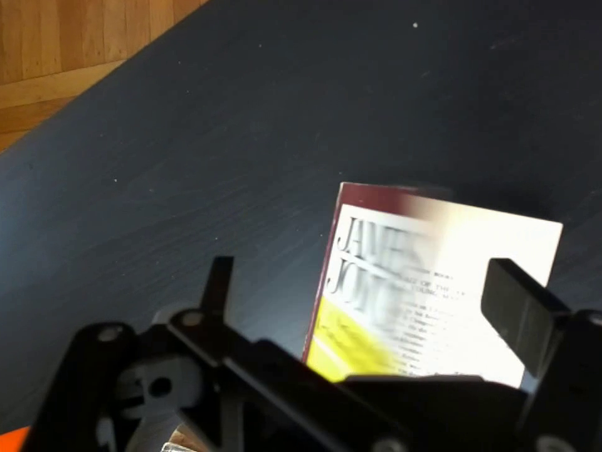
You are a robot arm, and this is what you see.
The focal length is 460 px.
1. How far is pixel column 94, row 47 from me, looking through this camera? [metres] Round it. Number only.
0.85
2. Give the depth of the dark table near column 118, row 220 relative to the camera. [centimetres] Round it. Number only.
30
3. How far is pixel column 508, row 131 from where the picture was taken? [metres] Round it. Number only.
0.24
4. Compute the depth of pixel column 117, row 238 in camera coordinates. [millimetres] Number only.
304
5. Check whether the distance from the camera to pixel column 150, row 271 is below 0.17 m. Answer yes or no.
no
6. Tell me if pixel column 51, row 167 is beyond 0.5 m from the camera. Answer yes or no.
no
